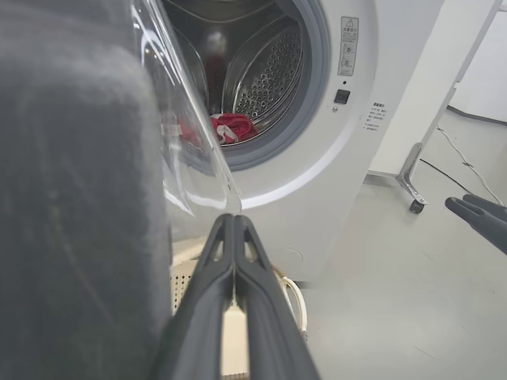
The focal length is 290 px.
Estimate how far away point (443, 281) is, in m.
0.798
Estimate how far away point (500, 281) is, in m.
0.838
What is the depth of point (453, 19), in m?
0.869
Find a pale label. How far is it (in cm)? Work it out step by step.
Location: (349, 45)
Edges: (346, 75), (350, 17)
Apparent size = sqrt((350 - 346)^2 + (75 - 17)^2) = 58 px
Actual size: about 7.8 cm
Distance from the camera = focal length * actual size / apparent size = 290 * 7.8 / 58 = 39.0 cm
